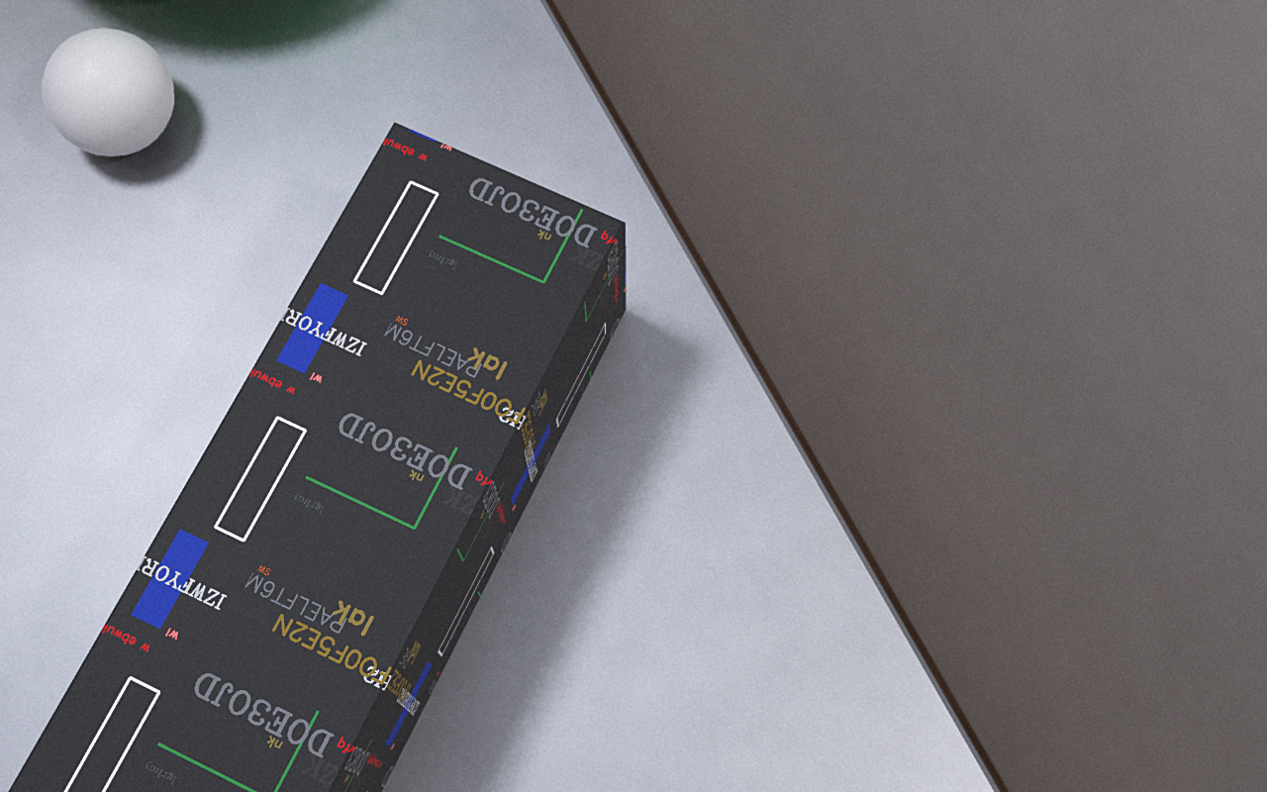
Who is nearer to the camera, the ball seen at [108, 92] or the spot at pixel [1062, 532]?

ball seen at [108, 92]

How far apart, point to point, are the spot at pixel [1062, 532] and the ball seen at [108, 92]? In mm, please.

669

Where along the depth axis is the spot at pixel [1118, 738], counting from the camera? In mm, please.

1048

